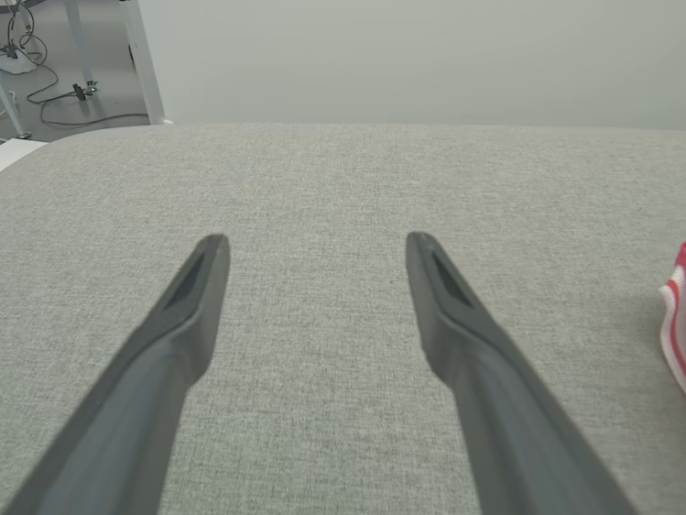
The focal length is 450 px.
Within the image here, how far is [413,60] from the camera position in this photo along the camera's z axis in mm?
584

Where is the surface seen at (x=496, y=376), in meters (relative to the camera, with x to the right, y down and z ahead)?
(0.024, 0.018, 0.073)

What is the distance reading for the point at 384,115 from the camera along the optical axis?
0.64 metres

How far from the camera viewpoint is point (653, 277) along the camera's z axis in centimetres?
25.1

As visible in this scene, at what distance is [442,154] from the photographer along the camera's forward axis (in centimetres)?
35.8

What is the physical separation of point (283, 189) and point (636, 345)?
0.22m

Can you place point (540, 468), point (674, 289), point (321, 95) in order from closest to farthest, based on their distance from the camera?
1. point (540, 468)
2. point (674, 289)
3. point (321, 95)

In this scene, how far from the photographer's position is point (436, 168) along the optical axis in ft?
1.11

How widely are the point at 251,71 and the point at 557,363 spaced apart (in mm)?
559

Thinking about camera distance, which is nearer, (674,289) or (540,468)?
(540,468)

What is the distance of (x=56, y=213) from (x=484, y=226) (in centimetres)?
29.5

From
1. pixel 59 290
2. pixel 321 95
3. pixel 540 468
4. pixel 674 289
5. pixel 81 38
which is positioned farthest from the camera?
pixel 81 38

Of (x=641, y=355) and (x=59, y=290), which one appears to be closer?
(x=641, y=355)

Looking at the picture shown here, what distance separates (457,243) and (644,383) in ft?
0.36

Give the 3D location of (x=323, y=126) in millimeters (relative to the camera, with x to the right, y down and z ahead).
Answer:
(-18, -122, 408)

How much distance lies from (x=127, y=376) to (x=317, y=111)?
62.9cm

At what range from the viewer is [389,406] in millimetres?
198

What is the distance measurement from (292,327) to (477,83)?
1.660 ft

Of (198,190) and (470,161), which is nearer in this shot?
(198,190)

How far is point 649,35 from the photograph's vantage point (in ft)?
1.78

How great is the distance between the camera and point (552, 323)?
0.751ft

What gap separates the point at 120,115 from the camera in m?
1.27

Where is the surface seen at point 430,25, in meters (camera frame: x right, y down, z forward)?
(0.112, -0.294, 0.552)
